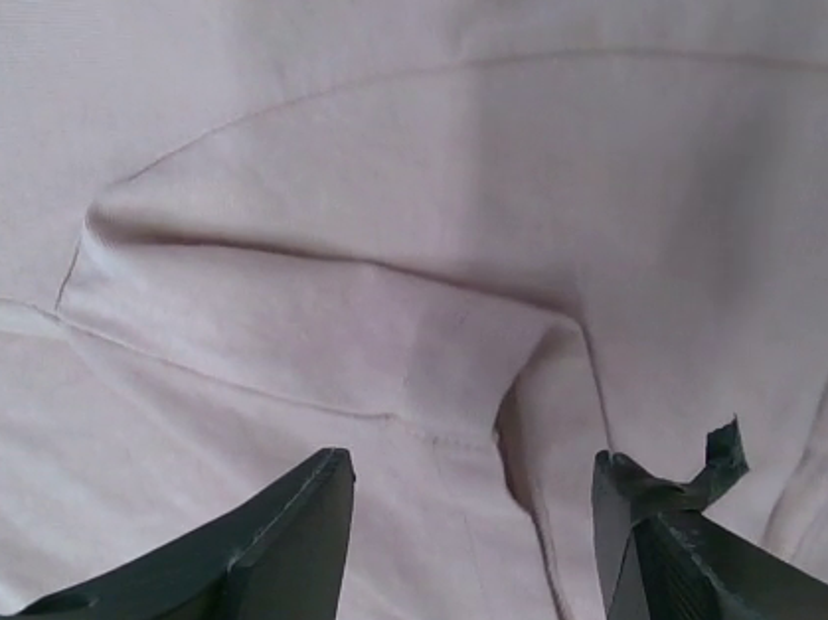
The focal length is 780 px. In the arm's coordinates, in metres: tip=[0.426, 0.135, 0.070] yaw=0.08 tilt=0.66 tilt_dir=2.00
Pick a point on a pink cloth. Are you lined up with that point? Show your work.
Pink cloth: pixel (469, 194)
Going straight down, the gripper lands at: (523, 392)
Offset right in the image ≈ -0.013 m
Offset up in the image ≈ 0.049 m
Image right, in the arm's axes = (cos(yaw), sin(yaw)) = (cos(0.08), sin(0.08)) = (0.997, 0.080)
Image up, in the arm's axes = (-sin(yaw), cos(yaw)) = (-0.080, 0.997)
Move = offset right * image right + offset up * image up = -0.013 * (0.997, 0.080) + 0.049 * (-0.080, 0.997) = (-0.017, 0.048) m
Target = tip + move = (0.426, 0.135) + (-0.017, 0.048) = (0.409, 0.183) m
Length of the move = sqrt((-0.017)^2 + 0.048^2) = 0.051 m
Lined up (within 0.02 m)? 0.051 >= 0.02, so no
